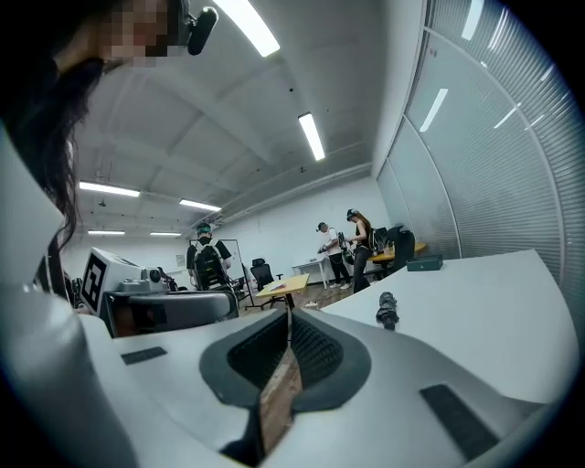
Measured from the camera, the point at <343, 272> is 3.01 m away.
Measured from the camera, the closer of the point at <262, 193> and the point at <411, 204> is the point at <411, 204>.
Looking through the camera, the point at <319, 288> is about 3.28 m away.
